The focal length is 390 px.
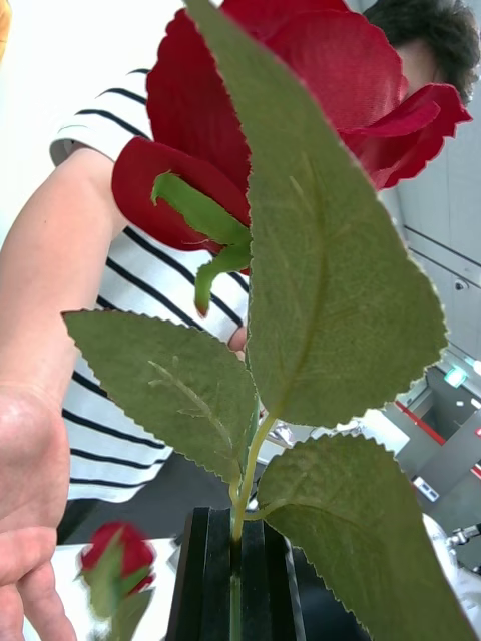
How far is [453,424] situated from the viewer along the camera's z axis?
16.248 ft

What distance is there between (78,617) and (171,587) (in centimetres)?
22.2

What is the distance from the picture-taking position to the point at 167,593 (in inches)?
26.54

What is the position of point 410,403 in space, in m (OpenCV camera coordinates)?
(2.228, 1.068, 5.066)

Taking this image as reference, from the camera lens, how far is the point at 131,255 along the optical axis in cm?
56.3

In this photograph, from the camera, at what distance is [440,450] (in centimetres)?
480.7

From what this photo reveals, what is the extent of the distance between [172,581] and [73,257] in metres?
0.631

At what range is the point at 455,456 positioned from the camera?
4767mm

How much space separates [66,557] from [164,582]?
0.680ft

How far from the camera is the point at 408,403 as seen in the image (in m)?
5.070

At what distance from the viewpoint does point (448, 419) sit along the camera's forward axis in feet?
16.339

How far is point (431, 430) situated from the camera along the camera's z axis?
490.1cm

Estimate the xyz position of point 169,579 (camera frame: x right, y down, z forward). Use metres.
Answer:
(-0.124, 0.472, 0.709)
